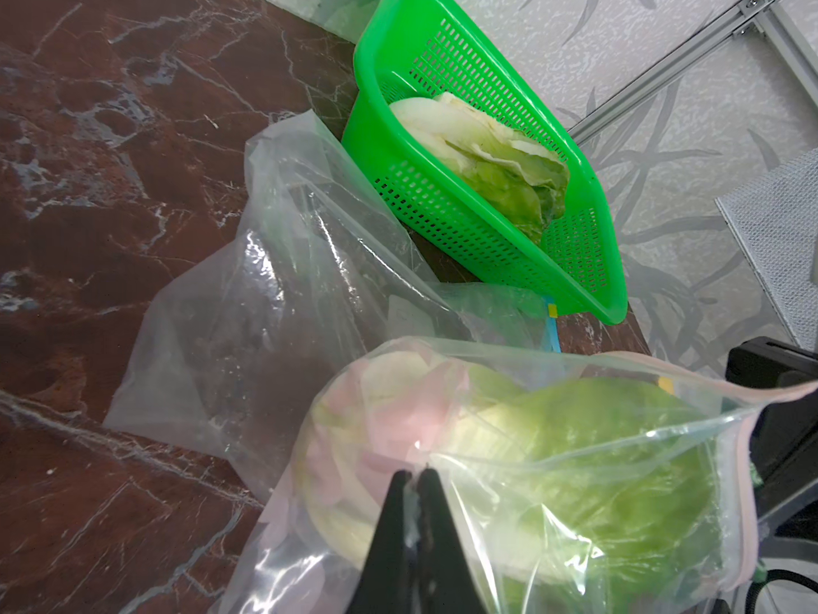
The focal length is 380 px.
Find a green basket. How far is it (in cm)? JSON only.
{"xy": [424, 51], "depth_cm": 45.1}
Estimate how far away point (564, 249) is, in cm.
51.4
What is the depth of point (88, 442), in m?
0.17
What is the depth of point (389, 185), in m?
0.33
